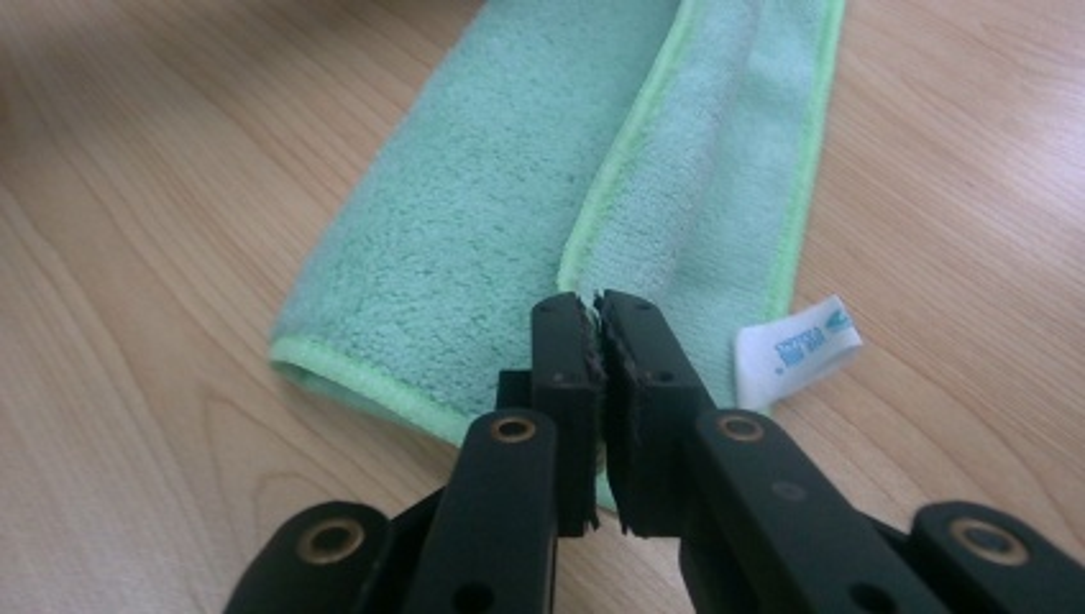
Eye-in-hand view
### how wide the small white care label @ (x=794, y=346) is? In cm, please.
1.7 centimeters.

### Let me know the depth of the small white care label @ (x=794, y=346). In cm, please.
13.6 centimeters.

